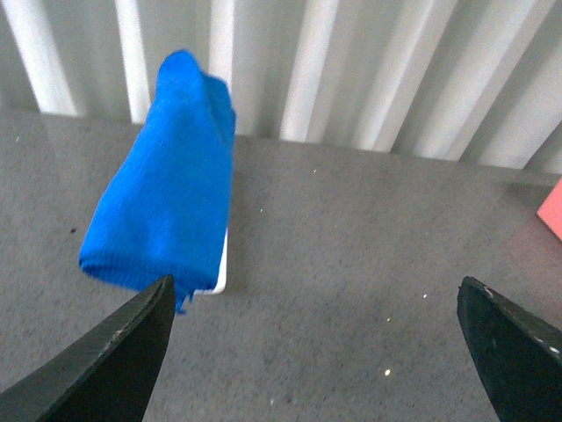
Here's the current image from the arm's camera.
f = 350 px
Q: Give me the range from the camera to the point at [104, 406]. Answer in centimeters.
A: The point at [104, 406] sits about 6.7 centimetres away.
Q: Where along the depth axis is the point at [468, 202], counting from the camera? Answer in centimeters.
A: Somewhere near 64.1 centimetres.
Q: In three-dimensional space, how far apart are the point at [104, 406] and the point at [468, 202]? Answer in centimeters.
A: Around 69.1 centimetres.
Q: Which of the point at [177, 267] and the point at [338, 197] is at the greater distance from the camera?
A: It's the point at [338, 197].
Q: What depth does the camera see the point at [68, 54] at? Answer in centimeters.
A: 57.1 centimetres, roughly.
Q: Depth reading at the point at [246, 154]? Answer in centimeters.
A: Looks like 63.6 centimetres.
